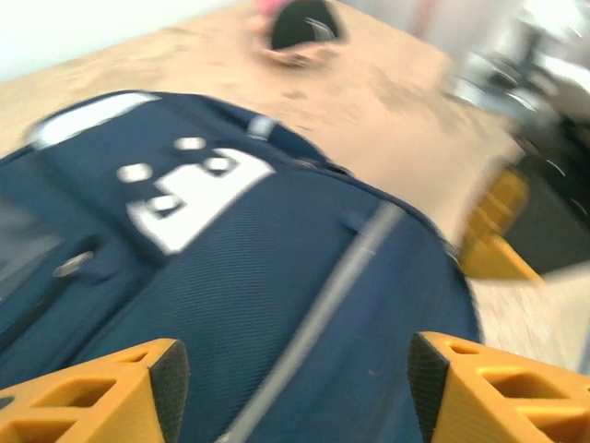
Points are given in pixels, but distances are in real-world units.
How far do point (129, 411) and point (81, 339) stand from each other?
0.645 feet

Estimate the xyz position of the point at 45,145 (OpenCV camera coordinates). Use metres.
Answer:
(-0.206, -0.064, 0.299)

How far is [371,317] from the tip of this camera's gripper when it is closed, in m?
0.133

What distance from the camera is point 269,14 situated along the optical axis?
0.512 metres

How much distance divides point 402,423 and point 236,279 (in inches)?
5.05

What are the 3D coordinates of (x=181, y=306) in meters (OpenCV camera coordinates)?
(-0.069, 0.053, 0.224)

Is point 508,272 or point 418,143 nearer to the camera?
point 508,272

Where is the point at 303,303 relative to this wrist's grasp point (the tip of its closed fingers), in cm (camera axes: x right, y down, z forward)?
(0.6, 1.7, 13.6)

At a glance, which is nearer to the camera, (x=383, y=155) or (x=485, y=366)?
(x=485, y=366)

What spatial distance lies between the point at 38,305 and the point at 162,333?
0.088 m

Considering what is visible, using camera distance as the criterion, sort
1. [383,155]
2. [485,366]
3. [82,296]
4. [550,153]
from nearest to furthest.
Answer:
[485,366] → [550,153] → [82,296] → [383,155]

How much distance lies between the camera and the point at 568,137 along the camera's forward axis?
173 mm

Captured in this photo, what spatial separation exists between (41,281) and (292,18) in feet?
1.459

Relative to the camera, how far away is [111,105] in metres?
0.336

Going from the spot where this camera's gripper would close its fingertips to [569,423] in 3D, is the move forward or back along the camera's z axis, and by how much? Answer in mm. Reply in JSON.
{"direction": "back", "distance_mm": 35}

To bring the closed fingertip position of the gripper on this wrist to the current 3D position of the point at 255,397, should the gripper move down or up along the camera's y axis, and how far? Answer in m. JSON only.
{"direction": "down", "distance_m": 0.061}

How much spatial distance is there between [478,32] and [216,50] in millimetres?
476

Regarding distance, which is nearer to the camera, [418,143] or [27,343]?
[27,343]

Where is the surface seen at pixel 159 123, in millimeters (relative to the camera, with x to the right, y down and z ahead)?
(-120, -89, 325)

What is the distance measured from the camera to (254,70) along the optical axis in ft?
1.809

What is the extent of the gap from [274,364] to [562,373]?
16.0 cm

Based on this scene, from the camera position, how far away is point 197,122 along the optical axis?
0.347 m

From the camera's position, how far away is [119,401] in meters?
0.062

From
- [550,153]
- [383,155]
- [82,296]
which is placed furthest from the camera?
[383,155]

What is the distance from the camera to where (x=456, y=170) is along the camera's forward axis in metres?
0.469

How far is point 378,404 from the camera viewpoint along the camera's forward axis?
0.633 ft

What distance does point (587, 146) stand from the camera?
16.8cm
